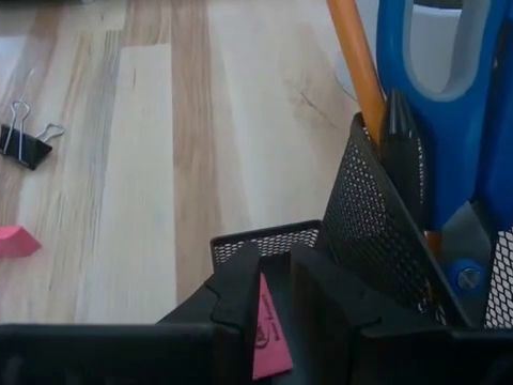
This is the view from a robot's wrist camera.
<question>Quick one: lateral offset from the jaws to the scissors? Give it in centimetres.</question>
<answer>Right by 5.8 centimetres</answer>
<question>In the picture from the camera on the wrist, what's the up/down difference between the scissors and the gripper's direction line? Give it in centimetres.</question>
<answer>Up by 4.2 centimetres</answer>
